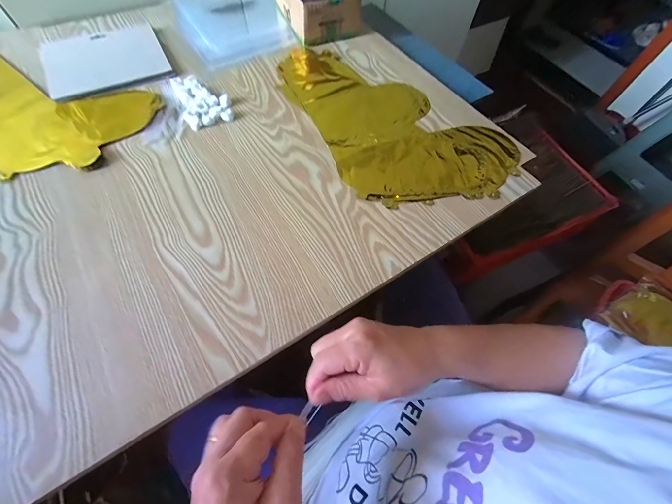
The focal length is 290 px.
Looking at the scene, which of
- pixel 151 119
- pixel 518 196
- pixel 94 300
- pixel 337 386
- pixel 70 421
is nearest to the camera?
pixel 337 386

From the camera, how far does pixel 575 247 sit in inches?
42.66

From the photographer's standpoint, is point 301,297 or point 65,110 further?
point 65,110

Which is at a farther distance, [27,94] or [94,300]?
[27,94]

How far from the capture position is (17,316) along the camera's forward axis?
1.084 ft

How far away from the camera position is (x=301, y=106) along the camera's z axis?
20.30 inches

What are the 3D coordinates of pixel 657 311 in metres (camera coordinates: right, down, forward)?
(0.730, 0.136, 0.667)

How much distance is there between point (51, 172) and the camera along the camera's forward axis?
1.388 feet

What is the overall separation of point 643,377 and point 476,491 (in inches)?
6.58

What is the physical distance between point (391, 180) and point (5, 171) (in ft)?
1.82

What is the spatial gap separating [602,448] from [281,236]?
351 mm

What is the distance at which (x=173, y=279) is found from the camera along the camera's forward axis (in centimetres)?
35.6

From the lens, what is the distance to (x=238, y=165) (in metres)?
0.45

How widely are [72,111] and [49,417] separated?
18.39 inches

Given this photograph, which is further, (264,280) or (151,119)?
(151,119)

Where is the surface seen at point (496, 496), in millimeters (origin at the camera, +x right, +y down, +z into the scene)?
(110, 168, 202)

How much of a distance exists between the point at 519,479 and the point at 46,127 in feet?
2.38

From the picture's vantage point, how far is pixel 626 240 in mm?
954

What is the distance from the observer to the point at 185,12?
65.9cm

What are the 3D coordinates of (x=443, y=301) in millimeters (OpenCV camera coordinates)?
(231, 106, 630)

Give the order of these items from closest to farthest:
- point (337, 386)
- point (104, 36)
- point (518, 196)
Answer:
point (337, 386) → point (518, 196) → point (104, 36)

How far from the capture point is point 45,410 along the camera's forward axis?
287 mm

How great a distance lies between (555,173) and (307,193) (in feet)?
2.75
